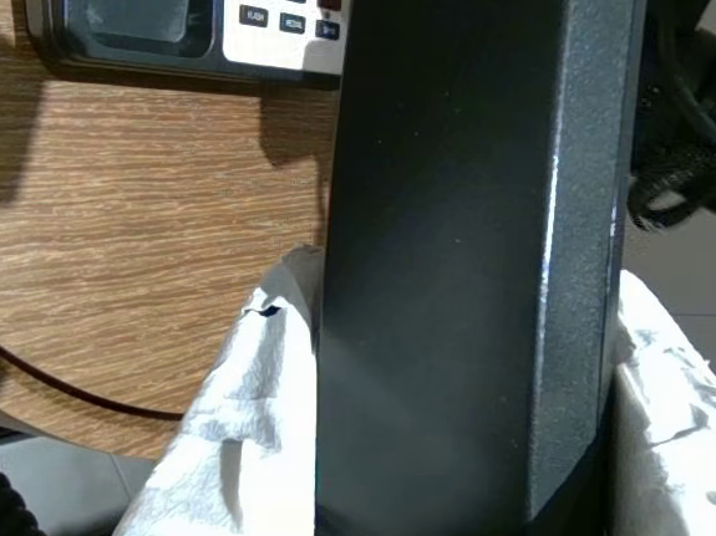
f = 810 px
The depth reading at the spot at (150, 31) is 11.8 inches.
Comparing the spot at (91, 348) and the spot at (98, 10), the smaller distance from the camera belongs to the spot at (98, 10).
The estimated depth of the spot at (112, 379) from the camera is 13.4 inches.
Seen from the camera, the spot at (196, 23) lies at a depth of 12.2 inches.
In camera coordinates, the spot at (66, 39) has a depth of 11.0 inches.
